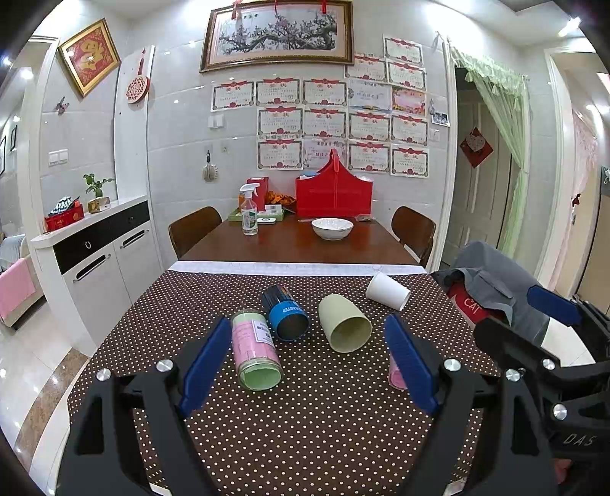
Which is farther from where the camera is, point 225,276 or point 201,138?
point 201,138

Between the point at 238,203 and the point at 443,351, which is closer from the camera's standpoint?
the point at 443,351

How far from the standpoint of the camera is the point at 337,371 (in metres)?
0.352

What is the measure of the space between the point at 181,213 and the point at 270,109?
2.946 feet

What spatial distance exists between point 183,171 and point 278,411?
1.508 meters

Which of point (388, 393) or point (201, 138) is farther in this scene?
point (201, 138)

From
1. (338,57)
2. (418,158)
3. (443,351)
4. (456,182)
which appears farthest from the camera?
(456,182)

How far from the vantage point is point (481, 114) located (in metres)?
1.499

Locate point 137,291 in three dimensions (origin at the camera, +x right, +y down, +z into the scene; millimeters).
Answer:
(-1115, 236, 1240)

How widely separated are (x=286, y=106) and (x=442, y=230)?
52.99 inches

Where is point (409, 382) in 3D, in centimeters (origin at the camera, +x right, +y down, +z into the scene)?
(4.1, 5.1, 7.8)

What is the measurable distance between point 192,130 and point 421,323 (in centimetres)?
155.6

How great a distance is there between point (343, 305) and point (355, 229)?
70.5 cm

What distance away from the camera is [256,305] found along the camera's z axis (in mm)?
522

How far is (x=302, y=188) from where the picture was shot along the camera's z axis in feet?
3.940

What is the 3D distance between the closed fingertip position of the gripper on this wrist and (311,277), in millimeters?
509

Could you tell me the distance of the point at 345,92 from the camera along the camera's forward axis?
1.149 meters

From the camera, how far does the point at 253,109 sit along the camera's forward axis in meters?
1.189

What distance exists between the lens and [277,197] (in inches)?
51.20

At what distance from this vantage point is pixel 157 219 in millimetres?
1443

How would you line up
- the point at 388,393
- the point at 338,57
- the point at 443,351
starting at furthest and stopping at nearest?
the point at 338,57
the point at 443,351
the point at 388,393

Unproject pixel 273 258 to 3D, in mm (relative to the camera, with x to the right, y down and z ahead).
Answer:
(-108, 11, 752)

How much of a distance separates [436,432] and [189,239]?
106.3 cm

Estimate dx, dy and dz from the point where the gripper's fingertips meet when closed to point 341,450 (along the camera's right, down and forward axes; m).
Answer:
(0.044, 0.213, 0.089)

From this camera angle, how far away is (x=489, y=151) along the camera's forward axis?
157.4cm

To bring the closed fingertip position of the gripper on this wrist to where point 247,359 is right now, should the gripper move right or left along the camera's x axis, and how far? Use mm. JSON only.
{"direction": "left", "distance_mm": 82}

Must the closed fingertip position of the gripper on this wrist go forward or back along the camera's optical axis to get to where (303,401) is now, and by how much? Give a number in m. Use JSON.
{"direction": "forward", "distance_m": 0.167}
